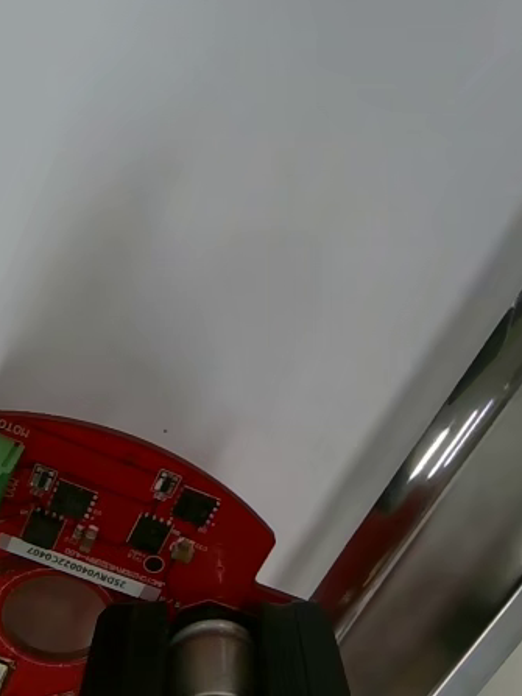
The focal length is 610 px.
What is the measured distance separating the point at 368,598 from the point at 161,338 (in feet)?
0.246

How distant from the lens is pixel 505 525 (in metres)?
0.121

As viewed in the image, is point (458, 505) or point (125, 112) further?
point (458, 505)

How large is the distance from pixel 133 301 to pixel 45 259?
1.6cm

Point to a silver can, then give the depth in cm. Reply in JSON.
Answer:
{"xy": [215, 659], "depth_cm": 10.3}

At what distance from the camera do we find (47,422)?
0.320 feet

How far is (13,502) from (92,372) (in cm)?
2.6

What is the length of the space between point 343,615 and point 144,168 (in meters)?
0.105

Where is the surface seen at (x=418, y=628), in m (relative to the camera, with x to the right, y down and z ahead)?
(0.032, 0.057, 0.127)

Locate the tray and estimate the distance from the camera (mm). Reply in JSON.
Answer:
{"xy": [513, 472], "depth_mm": 123}

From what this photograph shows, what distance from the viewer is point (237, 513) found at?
10.9 cm

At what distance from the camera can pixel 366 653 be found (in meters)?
0.133

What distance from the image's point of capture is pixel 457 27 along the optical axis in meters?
0.103

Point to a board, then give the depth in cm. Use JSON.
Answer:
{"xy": [61, 551], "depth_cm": 10.6}

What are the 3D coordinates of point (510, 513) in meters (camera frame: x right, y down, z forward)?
(0.048, 0.032, 0.122)

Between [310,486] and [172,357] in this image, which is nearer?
[172,357]

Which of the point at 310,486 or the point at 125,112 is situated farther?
the point at 310,486

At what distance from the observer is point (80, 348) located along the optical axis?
106 mm

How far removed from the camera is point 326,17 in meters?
0.097

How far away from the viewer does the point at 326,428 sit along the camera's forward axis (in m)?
0.127
